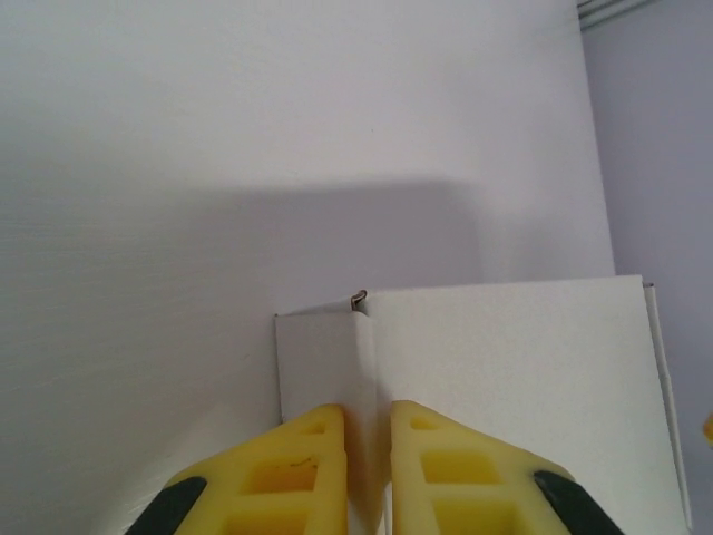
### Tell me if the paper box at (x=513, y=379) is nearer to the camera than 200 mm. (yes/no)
yes

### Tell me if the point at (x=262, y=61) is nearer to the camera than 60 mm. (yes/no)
no

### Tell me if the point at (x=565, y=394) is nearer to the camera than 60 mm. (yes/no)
no

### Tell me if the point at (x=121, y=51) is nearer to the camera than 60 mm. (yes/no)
no

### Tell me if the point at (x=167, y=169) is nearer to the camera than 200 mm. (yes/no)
yes

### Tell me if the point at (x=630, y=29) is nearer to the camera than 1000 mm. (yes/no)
yes

